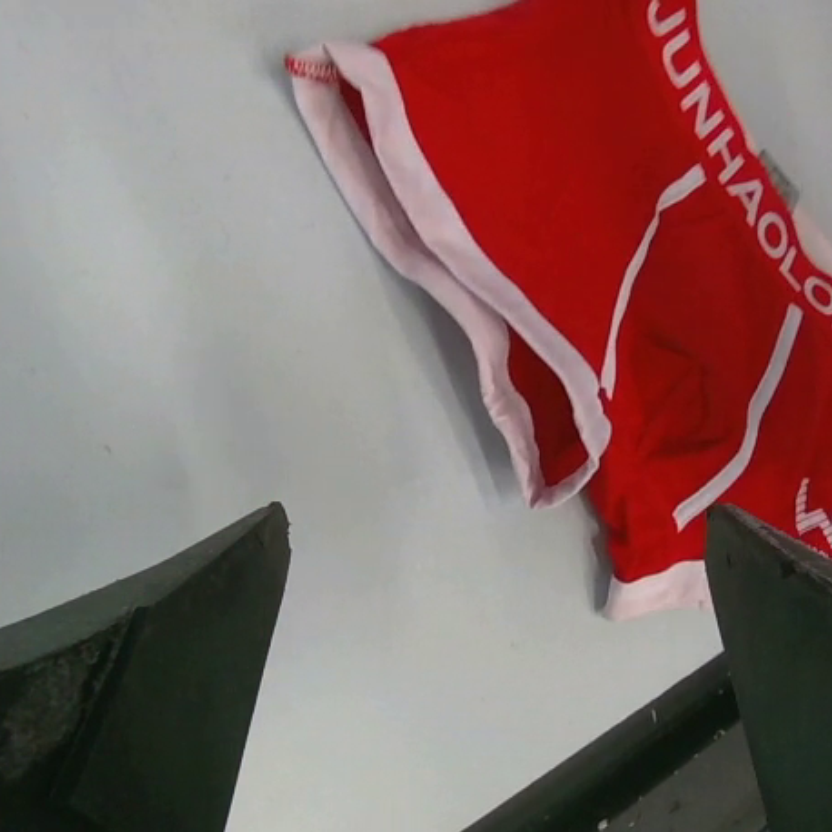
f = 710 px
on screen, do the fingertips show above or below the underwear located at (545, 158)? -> below
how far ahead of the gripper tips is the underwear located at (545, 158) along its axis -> 185 mm
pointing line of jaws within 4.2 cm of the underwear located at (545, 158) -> yes
